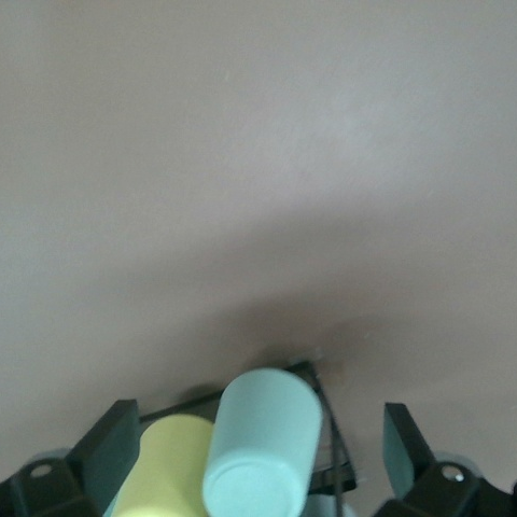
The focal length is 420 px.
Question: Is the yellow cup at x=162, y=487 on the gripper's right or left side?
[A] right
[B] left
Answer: B

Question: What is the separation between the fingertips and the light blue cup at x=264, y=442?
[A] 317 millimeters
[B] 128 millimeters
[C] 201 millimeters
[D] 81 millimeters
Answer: D

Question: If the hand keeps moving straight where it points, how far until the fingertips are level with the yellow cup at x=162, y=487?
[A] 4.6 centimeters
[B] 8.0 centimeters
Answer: B

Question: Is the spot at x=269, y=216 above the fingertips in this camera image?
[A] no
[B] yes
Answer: B

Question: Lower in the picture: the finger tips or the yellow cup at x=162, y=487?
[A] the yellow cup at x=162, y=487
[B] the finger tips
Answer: A

